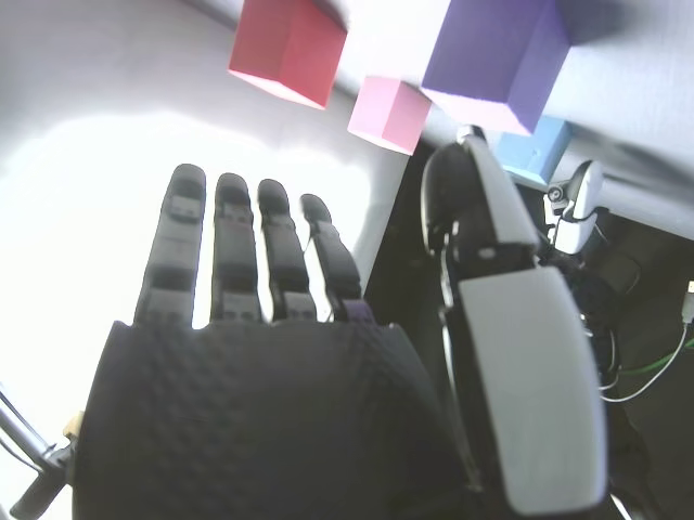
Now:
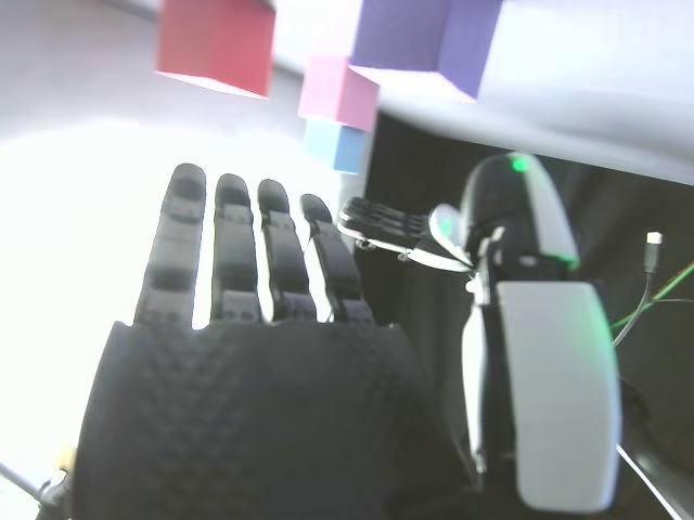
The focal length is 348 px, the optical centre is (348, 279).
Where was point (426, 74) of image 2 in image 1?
[494, 104]
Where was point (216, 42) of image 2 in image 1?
[290, 51]
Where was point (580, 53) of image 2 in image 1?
[633, 103]
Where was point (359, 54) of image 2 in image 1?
[431, 77]
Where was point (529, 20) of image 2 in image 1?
[591, 66]
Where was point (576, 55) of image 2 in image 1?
[629, 105]
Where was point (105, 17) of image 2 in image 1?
[181, 16]
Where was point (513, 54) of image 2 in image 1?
[567, 97]
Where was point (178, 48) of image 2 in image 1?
[253, 51]
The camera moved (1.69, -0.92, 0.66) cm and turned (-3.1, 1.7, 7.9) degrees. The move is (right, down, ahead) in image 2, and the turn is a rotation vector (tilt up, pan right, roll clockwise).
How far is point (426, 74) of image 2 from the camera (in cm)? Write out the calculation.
In image 1: (494, 104)
Lens distortion: small
Without the rotation = (494, 104) rotated by (3.1, -1.7, -7.9) degrees = (459, 64)
Disparity in x = 459 - 426 = 33 px
Pixels from centre = 459 - 348 = 111 px
Depth = (focal length * move right - pixels from centre * move ahead) / disparity = (348 * 1.69 - 111 * 0.66) / 33 = (588.12 - 73.26) / 33 = 514.86 / 33 = 15.6 cm
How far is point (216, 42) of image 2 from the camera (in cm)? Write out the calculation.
In image 1: (290, 51)
Lens distortion: too large to triangulate
Depth ≈ 21.5 cm
